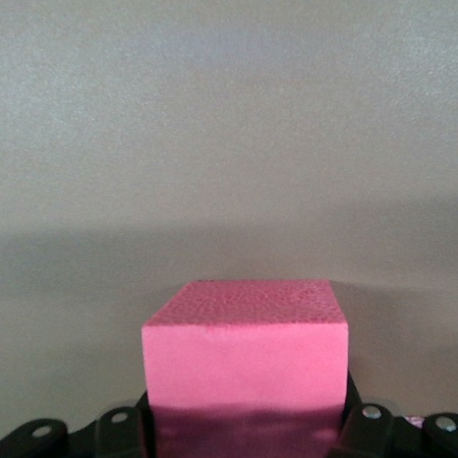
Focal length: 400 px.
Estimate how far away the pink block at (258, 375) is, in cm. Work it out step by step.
Actual span ≈ 5.8 cm
Edge pixels: (146, 375), (346, 375)
Span in the image = 346 − 146 = 200 px
Distance = focal length × actual span / span in the image = 400 × 5.8 / 200 = 11.6 cm
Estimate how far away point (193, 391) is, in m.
0.11
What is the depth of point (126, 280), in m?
0.18
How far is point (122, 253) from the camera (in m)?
0.17
